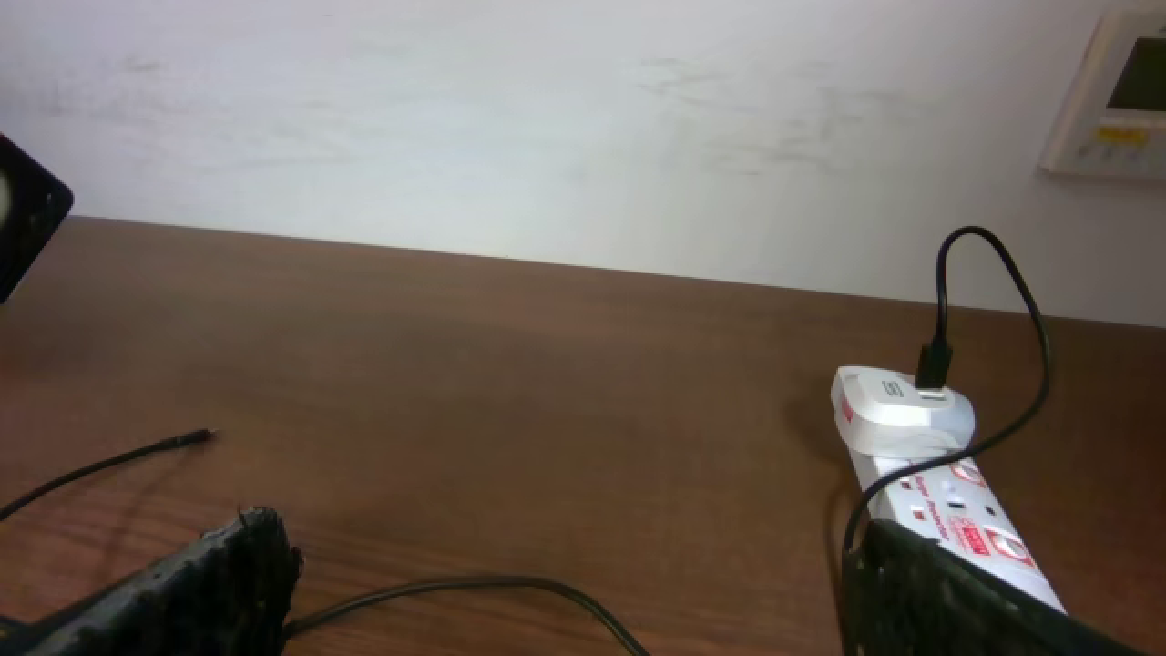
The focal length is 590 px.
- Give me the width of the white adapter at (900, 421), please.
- 1.9 inches
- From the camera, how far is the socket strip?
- 12.2 inches
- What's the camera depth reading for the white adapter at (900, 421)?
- 13.1 inches
